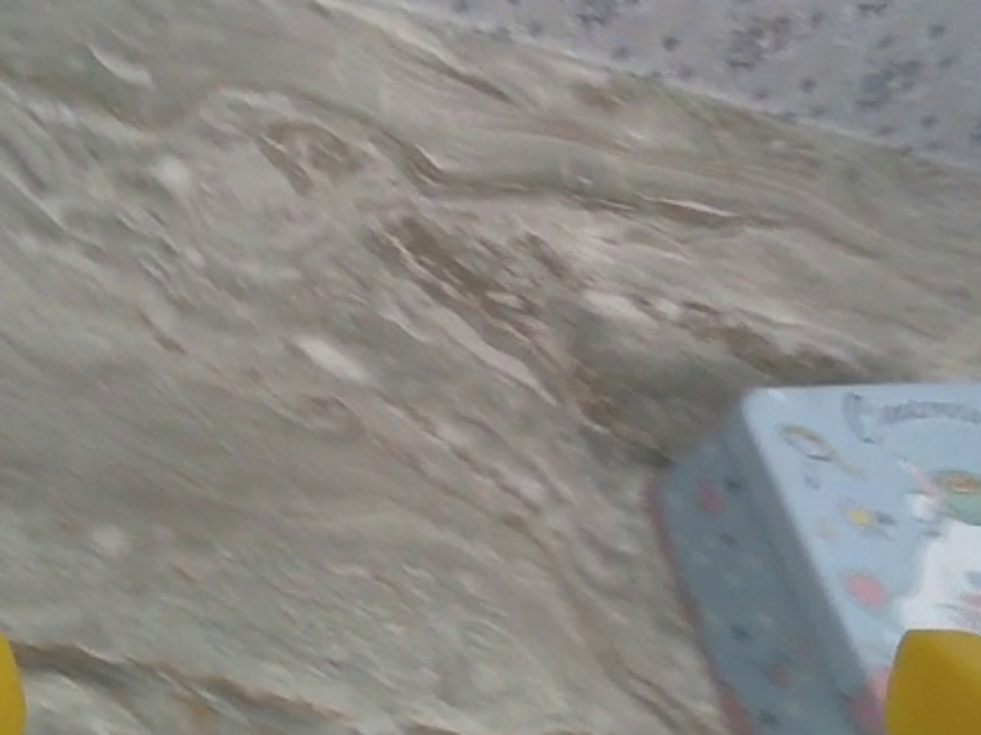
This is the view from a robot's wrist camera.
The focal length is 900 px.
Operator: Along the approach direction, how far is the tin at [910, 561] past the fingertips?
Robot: 18.3cm
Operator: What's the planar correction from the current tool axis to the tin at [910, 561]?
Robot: Right by 16.7cm, then down by 13.6cm
